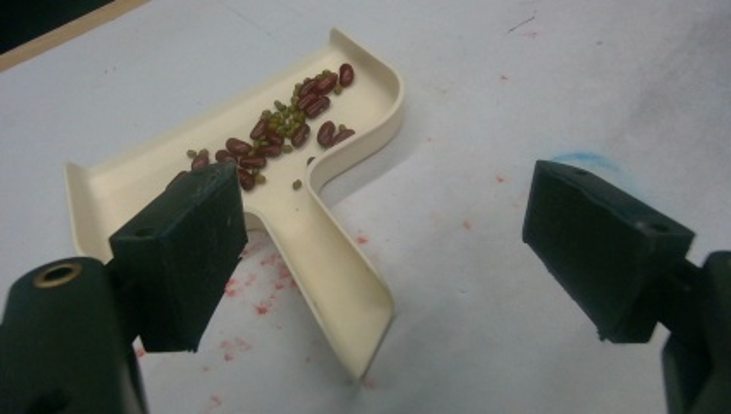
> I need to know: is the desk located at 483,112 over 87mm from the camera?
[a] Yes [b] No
a
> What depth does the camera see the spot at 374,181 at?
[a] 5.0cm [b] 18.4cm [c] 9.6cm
b
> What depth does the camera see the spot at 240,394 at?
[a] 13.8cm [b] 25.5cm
a
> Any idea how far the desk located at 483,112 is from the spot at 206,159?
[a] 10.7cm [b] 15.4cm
b
